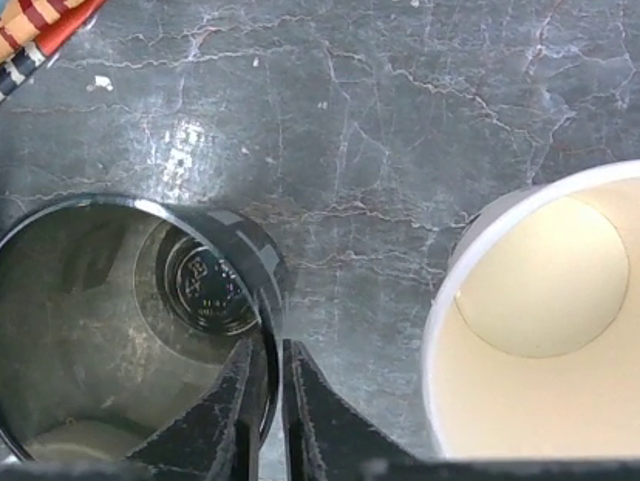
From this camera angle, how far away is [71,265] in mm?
183

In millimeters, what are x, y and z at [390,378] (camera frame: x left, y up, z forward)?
(-28, -55, 242)

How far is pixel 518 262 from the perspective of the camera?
224mm

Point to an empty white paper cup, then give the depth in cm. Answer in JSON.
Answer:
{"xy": [623, 347], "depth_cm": 20.8}

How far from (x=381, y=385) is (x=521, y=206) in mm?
136

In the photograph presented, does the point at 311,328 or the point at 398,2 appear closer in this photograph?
the point at 398,2

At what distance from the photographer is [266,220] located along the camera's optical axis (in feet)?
0.787

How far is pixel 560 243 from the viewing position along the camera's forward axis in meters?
0.222

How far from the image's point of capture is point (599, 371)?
0.208 metres

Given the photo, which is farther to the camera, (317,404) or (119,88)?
(119,88)

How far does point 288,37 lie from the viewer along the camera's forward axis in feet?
0.750

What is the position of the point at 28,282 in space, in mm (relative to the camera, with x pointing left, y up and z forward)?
(85, -12, 169)

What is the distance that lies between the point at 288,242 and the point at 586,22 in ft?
0.427

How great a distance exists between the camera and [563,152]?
0.222m

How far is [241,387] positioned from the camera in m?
0.113

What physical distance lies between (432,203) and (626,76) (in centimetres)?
7.7

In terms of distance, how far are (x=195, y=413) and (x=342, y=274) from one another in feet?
0.478
